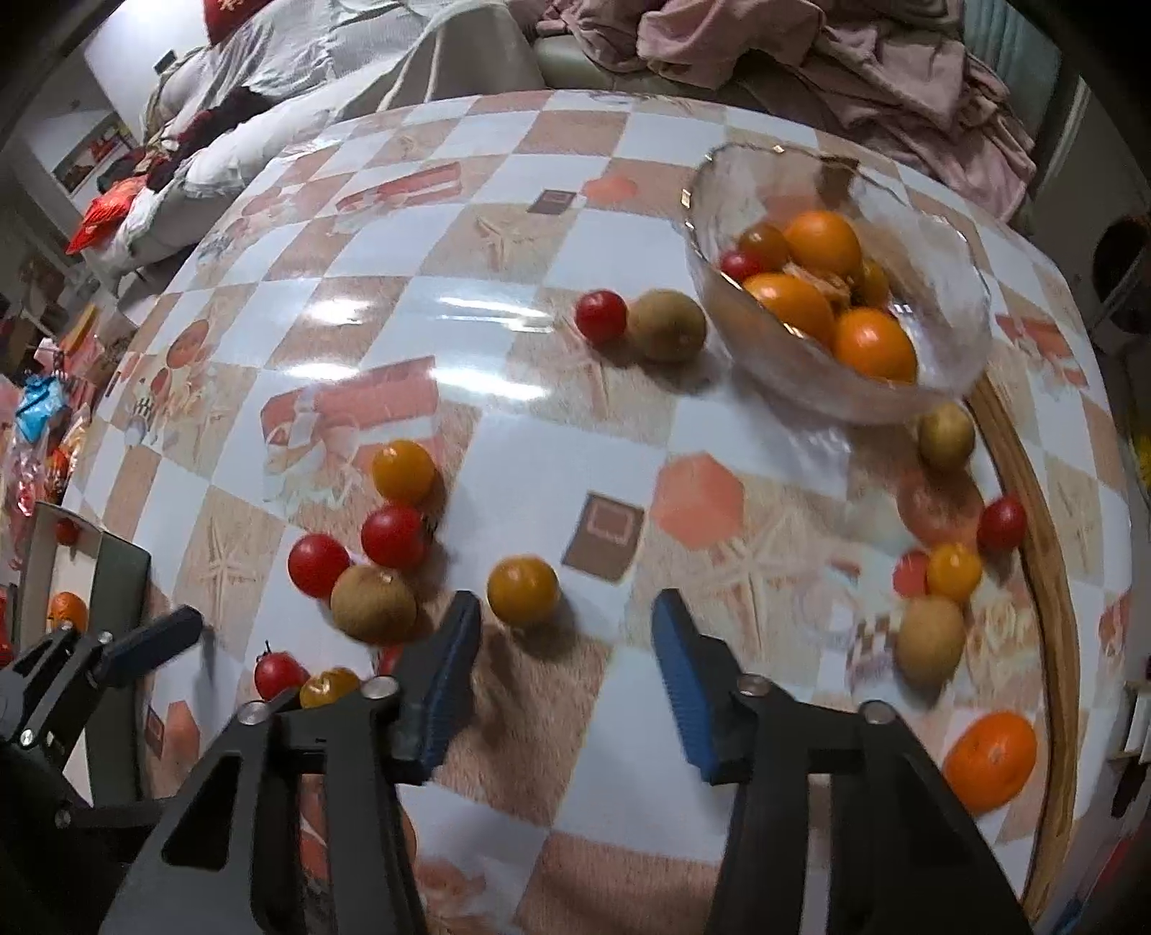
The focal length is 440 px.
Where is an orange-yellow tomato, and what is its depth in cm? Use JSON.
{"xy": [524, 590], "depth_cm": 11.3}
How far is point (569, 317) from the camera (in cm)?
16.5
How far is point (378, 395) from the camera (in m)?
0.164
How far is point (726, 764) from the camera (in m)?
0.061
